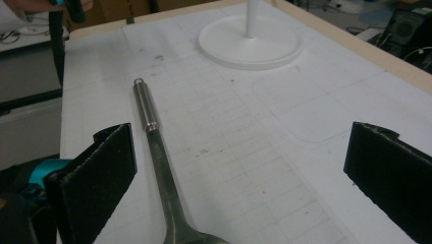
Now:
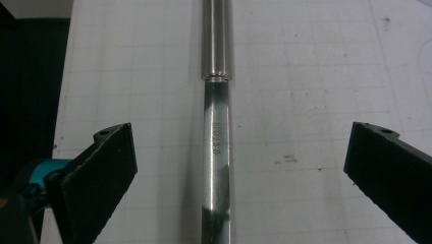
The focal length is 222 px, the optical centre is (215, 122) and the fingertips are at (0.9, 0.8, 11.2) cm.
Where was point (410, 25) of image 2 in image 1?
[243, 79]
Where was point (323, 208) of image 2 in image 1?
[229, 167]
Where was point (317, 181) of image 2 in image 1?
[221, 156]
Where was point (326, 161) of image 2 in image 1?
[223, 145]
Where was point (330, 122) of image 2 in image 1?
[219, 129]
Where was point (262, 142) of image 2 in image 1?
[186, 149]
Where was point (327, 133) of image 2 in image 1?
[219, 134]
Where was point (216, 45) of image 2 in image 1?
[146, 109]
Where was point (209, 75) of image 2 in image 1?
[147, 126]
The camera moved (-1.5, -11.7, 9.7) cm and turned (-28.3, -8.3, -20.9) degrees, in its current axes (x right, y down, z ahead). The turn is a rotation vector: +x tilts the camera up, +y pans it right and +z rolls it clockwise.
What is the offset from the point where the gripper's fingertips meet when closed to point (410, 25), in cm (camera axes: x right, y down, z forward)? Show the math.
Match in image 1: (243, 79)
Lens distortion: small
Without the rotation = (243, 79) rotated by (28.3, 8.3, 20.9) degrees = (330, -35)
Shift in x = 330 − 410 = -80 px
Pixels from centre = 330 − 215 = 115 px
Depth = (focal length × move right − pixels from centre × move ahead) / shift = (222 × (-1.5) − 115 × 9.7) / (-80) = (-333 − 1115.5) / (-80) = -1448.5 / (-80) = 18.1 cm
Right of the camera = (x − centre x) × depth / focal length = (410 − 215) × 18.1 / 222 = 15.9 cm
Down from the camera = (y − centre y) × depth / focal length = (25 − 122) × 18.1 / 222 = -7.9 cm
From the fingertips = (right, down, depth) − fingertips = (15.9, -7.9, 18.1) − (0.9, 0.8, 11.2) = (15.0, -8.7, 6.9) cm
If I closed now, would that point be between the fingertips? no
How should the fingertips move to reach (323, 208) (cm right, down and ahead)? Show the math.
Match in image 1: (229, 167)
Lens distortion: small
Without the rotation = (229, 167) rotated by (28.3, 8.3, 20.9) degrees = (265, 65)
Shift in y = 65 − 208 = -143 px
Pixels from centre = 65 − 122 = -57 px
Depth = (focal length × move down − pixels from centre × move ahead) / shift = (222 × (-11.7) − (-57) × 9.7) / (-143) = (-2597.4 − (-552.9)) / (-143) = -2044.5 / (-143) = 14.3 cm
Right of the camera = (x − centre x) × depth / focal length = (323 − 215) × 14.3 / 222 = 7.0 cm
Down from the camera = (y − centre y) × depth / focal length = (208 − 122) × 14.3 / 222 = 5.5 cm
From the fingertips = (right, down, depth) − fingertips = (7.0, 5.5, 14.3) − (0.9, 0.8, 11.2) = (6.1, 4.7, 3.1) cm
If I closed now, would that point be between the fingertips? no
